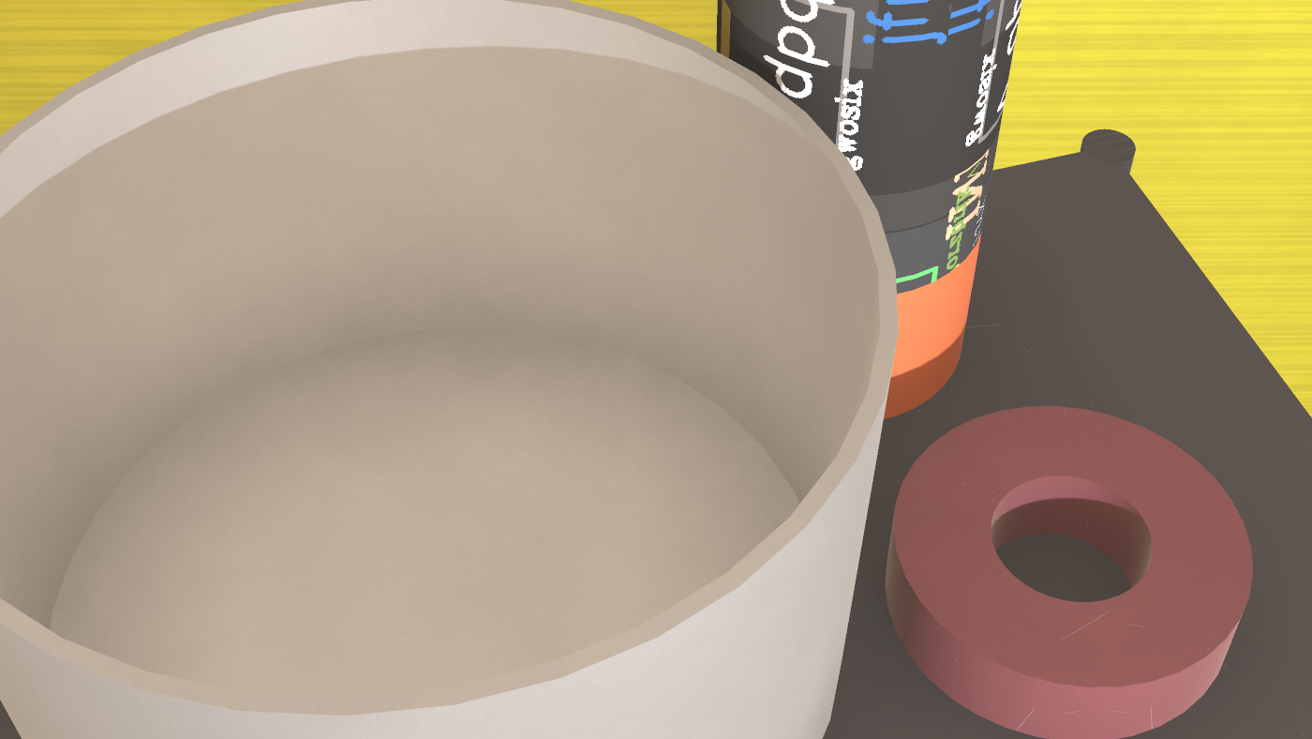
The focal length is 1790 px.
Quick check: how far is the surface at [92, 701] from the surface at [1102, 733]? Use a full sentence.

The surface at [92, 701] and the surface at [1102, 733] are 191mm apart.

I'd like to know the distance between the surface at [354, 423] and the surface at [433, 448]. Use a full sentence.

The real-world distance between the surface at [354, 423] and the surface at [433, 448] is approximately 20mm.

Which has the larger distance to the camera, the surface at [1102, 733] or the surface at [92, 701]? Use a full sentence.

Of the surface at [1102, 733] and the surface at [92, 701], the one sitting further away is the surface at [1102, 733].

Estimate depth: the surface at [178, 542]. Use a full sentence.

Relative to the camera, the surface at [178, 542] sits at a depth of 378mm.

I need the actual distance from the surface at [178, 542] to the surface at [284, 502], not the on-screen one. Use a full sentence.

The surface at [178, 542] and the surface at [284, 502] are 24mm apart.

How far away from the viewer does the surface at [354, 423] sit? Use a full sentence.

The distance between the lens and the surface at [354, 423] is 401mm.

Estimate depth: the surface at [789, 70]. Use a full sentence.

The range from the camera to the surface at [789, 70] is 339mm.

